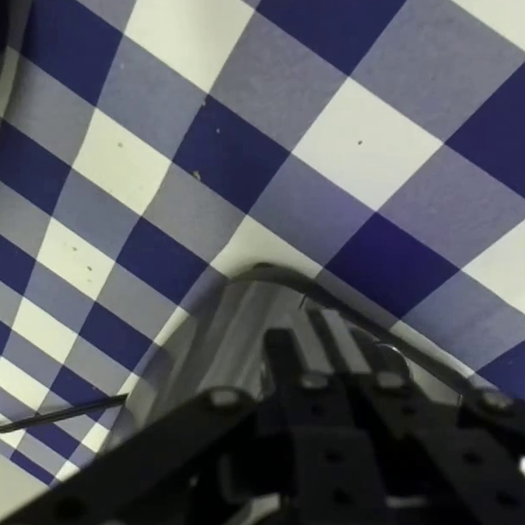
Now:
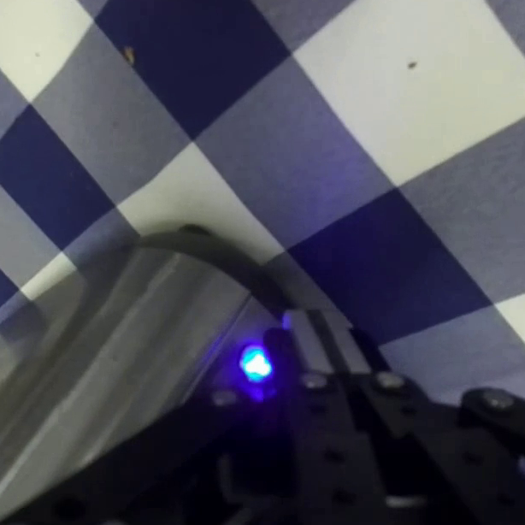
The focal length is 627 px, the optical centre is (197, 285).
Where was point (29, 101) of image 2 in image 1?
[140, 214]
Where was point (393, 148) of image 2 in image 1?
[365, 189]
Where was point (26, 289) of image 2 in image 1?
[157, 339]
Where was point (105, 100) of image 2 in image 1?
[188, 203]
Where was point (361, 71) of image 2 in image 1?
[332, 152]
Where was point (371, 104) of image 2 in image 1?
[344, 169]
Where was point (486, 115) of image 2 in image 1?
[410, 159]
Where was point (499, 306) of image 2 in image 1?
[464, 268]
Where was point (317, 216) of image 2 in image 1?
[335, 241]
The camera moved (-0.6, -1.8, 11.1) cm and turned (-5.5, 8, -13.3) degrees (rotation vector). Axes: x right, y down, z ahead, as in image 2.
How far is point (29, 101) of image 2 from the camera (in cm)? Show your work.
Same point in image 1: (140, 214)
Lens distortion: small
With the camera's turn undone = (140, 214) rotated by (5.5, -8, 13.3) degrees = (75, 128)
Shift in x = 75 - 29 = 46 px
Pixels from centre = 75 - 197 = -122 px
Depth = (focal length * move right - pixels from centre * move ahead) / shift = (627 * (-0.6) - (-122) * 11.1) / 46 = (-376.2 - (-1354.2)) / 46 = 978 / 46 = 21.3 cm
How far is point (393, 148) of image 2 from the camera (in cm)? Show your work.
Same point in image 1: (365, 189)
Lens distortion: small
With the camera's turn undone = (365, 189) rotated by (5.5, -8, 13.3) degrees = (301, 162)
Shift in x = 301 - 393 = -92 px
Pixels from centre = 301 - 197 = 104 px
Depth = (focal length * move right - pixels from centre * move ahead) / shift = (627 * (-0.6) - 104 * 11.1) / (-92) = (-376.2 - 1154.4) / (-92) = -1530.6 / (-92) = 16.6 cm
